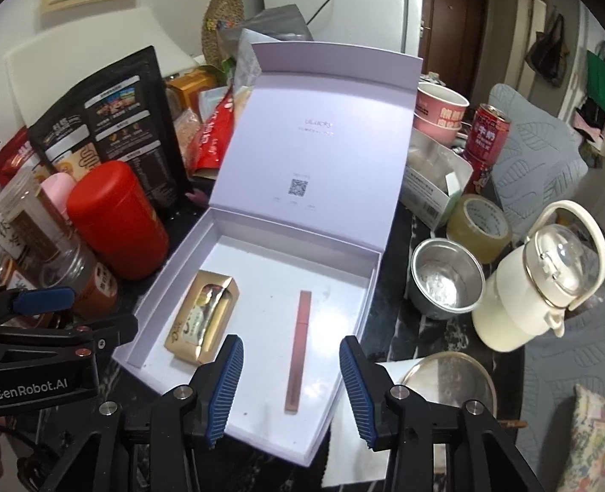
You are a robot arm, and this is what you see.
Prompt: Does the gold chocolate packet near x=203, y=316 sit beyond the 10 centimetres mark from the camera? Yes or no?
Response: yes

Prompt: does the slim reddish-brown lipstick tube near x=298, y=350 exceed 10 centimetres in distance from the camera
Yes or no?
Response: yes

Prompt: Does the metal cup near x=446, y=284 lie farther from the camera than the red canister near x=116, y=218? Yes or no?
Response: yes

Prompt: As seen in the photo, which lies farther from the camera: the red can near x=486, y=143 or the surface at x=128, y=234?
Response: red can near x=486, y=143

